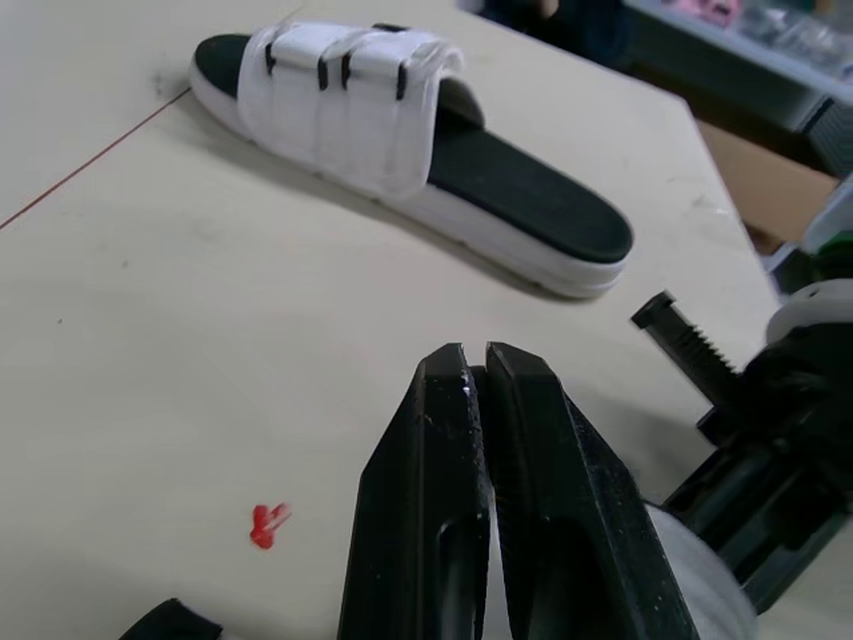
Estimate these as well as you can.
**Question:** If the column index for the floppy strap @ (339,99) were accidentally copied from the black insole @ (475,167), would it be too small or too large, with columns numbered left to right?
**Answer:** Too large

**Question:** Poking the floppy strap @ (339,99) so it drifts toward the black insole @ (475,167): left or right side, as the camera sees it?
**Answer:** Left

